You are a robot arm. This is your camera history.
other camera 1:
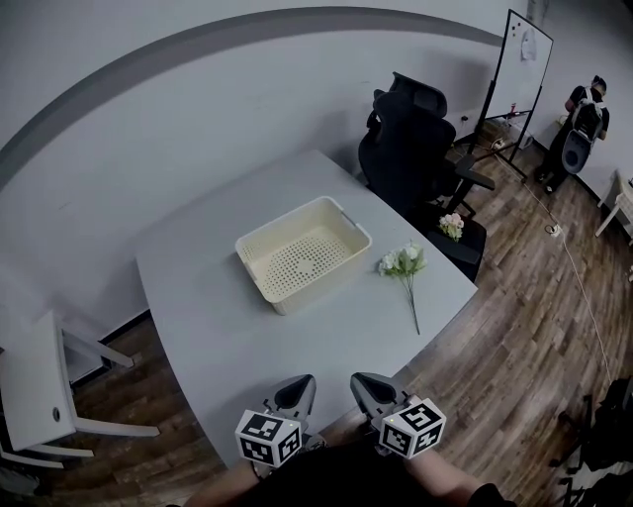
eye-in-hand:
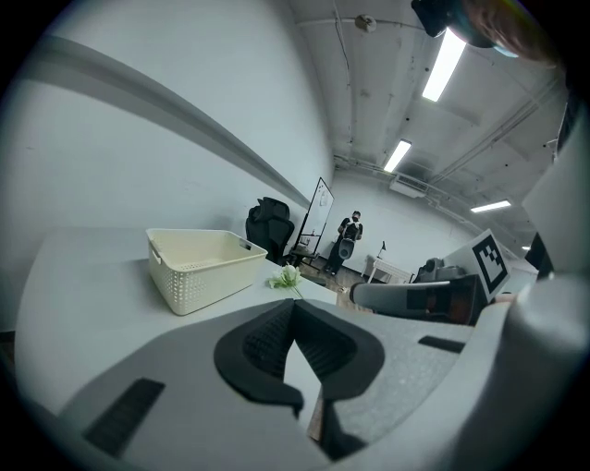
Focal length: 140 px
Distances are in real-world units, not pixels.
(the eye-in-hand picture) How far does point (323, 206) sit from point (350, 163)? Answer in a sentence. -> My estimate is 2.26 meters.
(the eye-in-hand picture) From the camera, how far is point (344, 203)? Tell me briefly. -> Estimated at 4.21 meters.
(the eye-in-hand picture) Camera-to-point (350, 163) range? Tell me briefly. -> Around 3.68 meters.
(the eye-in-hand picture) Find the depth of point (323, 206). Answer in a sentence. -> It's about 2.50 meters away.
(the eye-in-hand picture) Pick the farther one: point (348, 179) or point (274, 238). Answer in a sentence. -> Point (348, 179) sits farther back.
